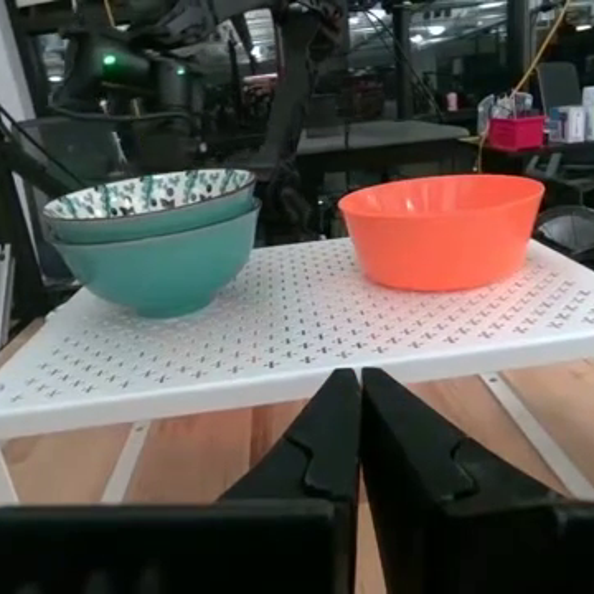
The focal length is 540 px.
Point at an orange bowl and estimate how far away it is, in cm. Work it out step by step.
Position in the image: (439, 228)
Edges: (350, 232), (530, 232)
Size in the image = 530 - 350 = 180 px
Physical size ~ 10.0 cm
Distance = focal length * physical size / size in the image = 540 * 10.0 / 180 = 30.0 cm
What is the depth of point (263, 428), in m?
0.45
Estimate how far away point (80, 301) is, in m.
0.37
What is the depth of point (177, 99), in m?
0.59
